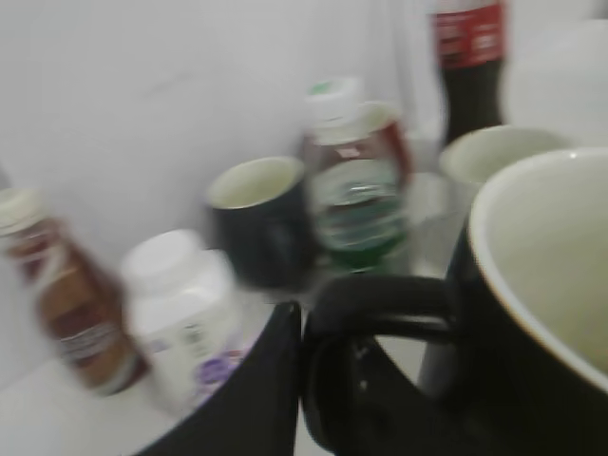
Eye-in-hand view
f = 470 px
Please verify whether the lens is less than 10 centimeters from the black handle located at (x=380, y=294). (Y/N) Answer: Y
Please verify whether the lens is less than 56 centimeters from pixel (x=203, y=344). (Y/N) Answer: Y
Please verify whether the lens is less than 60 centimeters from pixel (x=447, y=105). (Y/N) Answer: Y
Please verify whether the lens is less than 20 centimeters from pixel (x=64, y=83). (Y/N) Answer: N
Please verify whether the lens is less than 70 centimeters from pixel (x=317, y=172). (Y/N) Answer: Y
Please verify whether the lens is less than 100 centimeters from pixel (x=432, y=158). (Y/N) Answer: Y
